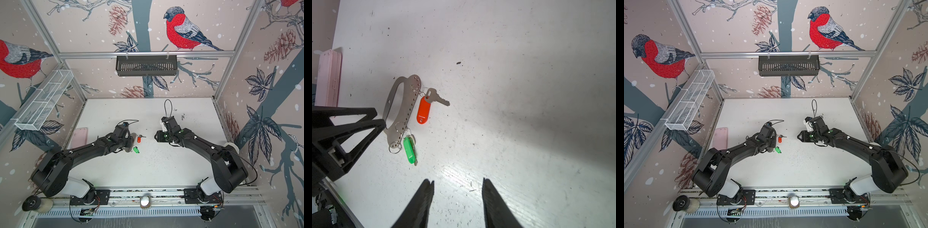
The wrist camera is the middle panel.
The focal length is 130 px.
- sideways offset of the green-tagged key located at (409, 150) from fingertips (cm; count right as positive): -8.5
- the green-tagged key located at (409, 150) approach depth from fingertips (cm): 12.4
